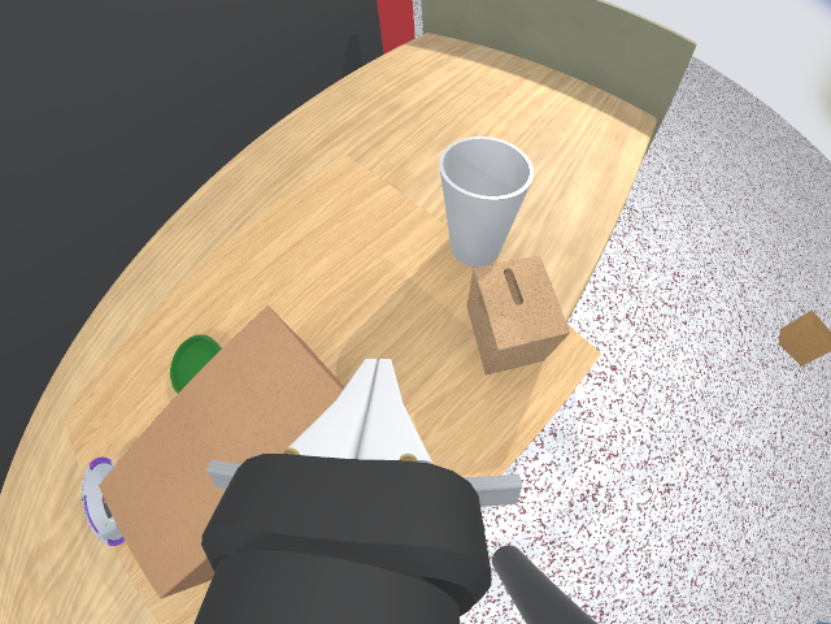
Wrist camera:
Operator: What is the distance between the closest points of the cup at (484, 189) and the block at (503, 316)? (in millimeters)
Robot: 32mm
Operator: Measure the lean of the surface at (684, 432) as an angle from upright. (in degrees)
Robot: 90°
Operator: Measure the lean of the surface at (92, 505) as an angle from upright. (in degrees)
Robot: 37°
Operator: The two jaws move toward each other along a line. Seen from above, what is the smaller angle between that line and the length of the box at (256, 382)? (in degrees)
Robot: 46°
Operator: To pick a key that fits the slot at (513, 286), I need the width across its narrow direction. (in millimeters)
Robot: 8mm
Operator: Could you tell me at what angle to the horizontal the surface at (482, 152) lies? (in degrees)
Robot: 84°
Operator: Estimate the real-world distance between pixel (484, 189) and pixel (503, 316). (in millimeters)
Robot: 138mm
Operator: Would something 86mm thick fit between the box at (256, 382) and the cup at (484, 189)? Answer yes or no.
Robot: yes
